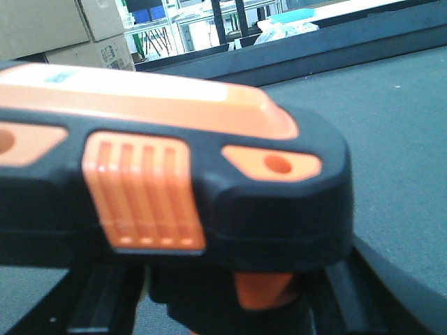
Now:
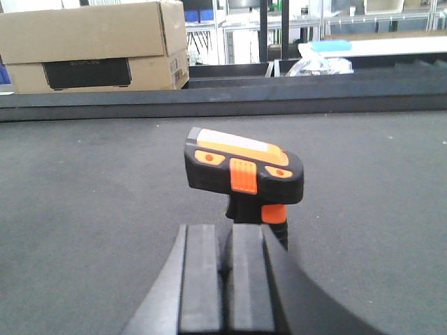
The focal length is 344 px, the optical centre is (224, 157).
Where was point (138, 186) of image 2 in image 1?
hidden
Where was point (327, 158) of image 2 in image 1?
hidden
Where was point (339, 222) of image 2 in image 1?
[373, 222]
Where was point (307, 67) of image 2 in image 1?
[272, 38]
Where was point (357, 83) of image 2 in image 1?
[337, 31]
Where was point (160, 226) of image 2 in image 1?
hidden
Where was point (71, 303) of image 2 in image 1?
out of view
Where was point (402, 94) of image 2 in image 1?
[395, 34]
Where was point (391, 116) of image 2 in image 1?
[387, 64]
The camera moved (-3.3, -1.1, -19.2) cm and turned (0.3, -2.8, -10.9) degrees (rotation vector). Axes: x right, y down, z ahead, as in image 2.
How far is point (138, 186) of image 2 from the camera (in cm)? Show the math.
Match in image 1: hidden, so can't triangulate
Depth ≈ 60.5 cm
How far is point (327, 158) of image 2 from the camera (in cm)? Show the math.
Match in image 1: hidden, so can't triangulate
Depth ≈ 65.2 cm
